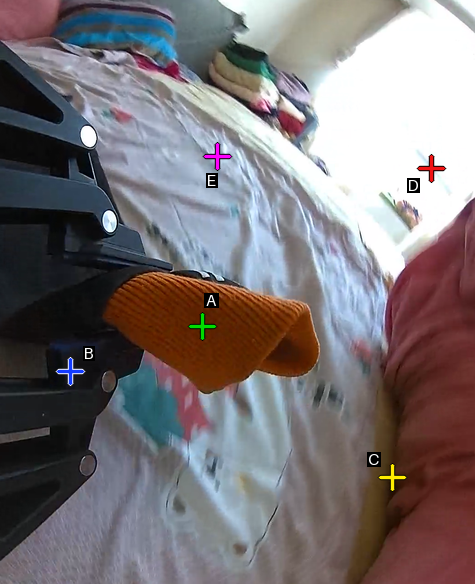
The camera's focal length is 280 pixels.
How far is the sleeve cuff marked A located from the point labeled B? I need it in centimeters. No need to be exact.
around 4 cm
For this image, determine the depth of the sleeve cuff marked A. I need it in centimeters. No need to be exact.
around 7 cm
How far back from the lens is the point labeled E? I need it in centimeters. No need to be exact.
around 51 cm
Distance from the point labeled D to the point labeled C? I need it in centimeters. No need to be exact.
around 317 cm
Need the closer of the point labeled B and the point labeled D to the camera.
the point labeled B
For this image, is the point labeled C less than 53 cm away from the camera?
yes
